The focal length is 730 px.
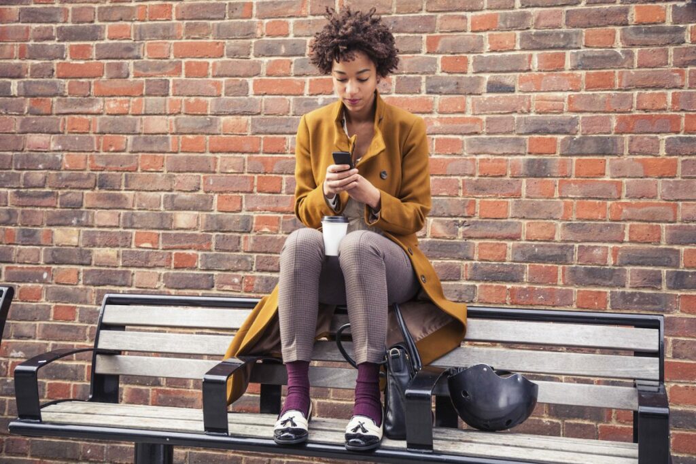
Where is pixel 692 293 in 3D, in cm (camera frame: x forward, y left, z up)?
(305, -144, -26)

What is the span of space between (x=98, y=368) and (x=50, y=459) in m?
1.10

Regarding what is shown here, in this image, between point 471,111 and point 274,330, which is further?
point 471,111

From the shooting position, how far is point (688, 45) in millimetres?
3070

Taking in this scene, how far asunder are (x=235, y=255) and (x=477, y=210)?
1.16m

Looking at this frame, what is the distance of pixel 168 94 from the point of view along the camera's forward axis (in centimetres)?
359

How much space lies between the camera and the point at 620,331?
246 cm

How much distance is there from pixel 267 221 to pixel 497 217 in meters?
1.07

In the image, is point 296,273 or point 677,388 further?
point 677,388

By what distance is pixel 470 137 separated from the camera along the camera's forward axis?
10.8 feet

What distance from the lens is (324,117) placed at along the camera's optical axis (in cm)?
263

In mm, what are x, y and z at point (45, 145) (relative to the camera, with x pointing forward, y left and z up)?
(3709, 1538, 443)

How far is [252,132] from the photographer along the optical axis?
3.51 metres

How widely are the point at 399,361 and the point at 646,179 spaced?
1538 mm

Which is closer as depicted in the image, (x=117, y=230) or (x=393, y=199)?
(x=393, y=199)

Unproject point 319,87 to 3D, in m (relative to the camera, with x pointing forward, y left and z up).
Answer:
(3.44, 0.14, 0.68)

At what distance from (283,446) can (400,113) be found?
121 centimetres

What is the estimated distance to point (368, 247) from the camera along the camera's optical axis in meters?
2.23

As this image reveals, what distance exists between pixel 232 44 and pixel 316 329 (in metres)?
1.63

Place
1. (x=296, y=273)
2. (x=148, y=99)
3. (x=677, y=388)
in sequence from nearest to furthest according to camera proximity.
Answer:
(x=296, y=273)
(x=677, y=388)
(x=148, y=99)

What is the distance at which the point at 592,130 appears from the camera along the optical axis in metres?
3.16

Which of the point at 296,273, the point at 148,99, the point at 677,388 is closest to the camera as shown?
the point at 296,273

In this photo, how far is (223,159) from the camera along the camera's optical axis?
3531 millimetres
